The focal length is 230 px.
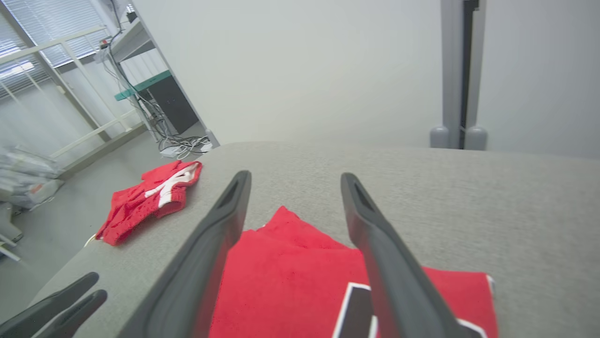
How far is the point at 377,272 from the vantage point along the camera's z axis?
6.9cm

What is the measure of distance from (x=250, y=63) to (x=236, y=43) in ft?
0.23

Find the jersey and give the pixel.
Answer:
[300, 282]

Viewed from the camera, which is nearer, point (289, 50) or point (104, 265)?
point (104, 265)

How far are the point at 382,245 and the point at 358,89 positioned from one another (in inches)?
22.91

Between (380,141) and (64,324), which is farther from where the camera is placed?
(380,141)

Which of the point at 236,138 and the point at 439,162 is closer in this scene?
the point at 439,162

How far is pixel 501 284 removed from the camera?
15.5cm

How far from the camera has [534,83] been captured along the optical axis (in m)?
0.39

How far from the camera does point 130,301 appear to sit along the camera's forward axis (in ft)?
0.82

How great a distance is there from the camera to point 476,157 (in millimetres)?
291

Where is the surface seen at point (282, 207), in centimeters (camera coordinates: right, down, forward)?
(-2.0, 5.3, 29.5)

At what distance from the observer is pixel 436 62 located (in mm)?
461

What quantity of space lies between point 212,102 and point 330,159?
0.80 metres

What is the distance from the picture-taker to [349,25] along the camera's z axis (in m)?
0.52

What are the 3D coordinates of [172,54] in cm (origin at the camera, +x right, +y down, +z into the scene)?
(-49.8, -44.4, 89.3)

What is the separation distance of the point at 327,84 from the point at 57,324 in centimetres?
64.6

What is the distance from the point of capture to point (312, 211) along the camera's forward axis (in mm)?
282
